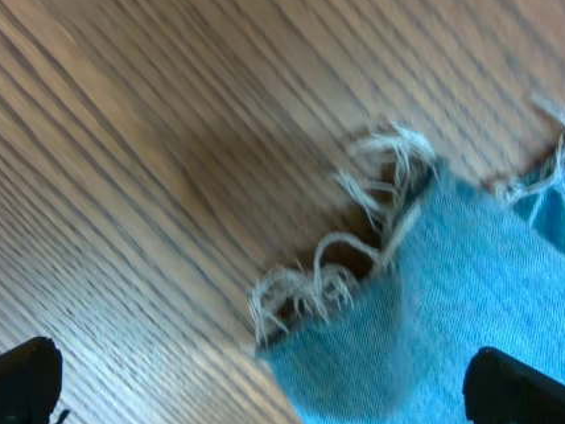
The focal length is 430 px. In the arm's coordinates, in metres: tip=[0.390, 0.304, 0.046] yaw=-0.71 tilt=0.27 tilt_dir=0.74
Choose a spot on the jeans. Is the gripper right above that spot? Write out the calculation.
Jeans: pixel (539, 271)
Where the gripper would land: (258, 283)
Error right in the image: about 0.095 m
Error up in the image: about 0.004 m
Image right, in the arm's axes = (cos(yaw), sin(yaw)) = (cos(-0.71), sin(-0.71)) = (0.758, -0.652)
Image up, in the arm's axes = (-sin(yaw), cos(yaw)) = (0.652, 0.758)
Move = error right * image right + error up * image up = 0.095 * (0.758, -0.652) + 0.004 * (0.652, 0.758) = (0.075, -0.059) m
New position = tip + move = (0.390, 0.304) + (0.075, -0.059) = (0.465, 0.245) m
Distance to move = sqrt(0.075^2 + (-0.059)^2) = 0.095 m
Lined up (within 0.02 m)? 0.095 >= 0.02, so no
